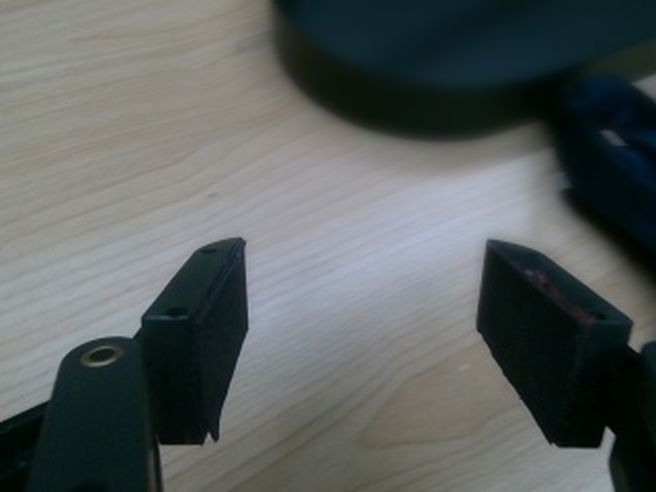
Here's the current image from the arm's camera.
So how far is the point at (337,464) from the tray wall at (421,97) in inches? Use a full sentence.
The segment joining the point at (337,464) and the tray wall at (421,97) has a length of 5.1 inches.
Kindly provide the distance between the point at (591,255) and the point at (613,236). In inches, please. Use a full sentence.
The direct distance between the point at (591,255) and the point at (613,236) works out to 0.5 inches.
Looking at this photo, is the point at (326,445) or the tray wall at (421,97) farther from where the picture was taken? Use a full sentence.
Ranking the point at (326,445) and the tray wall at (421,97) by depth, the farther comes out as the tray wall at (421,97).
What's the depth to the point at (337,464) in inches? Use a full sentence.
The camera sees the point at (337,464) at a depth of 5.1 inches.
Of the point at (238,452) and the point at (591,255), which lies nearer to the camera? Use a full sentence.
Comparing the point at (238,452) with the point at (591,255), the nearer to the camera is the point at (238,452).
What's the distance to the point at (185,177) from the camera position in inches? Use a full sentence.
From the viewpoint of this photo, the point at (185,177) is 7.0 inches away.
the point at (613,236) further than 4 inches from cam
yes
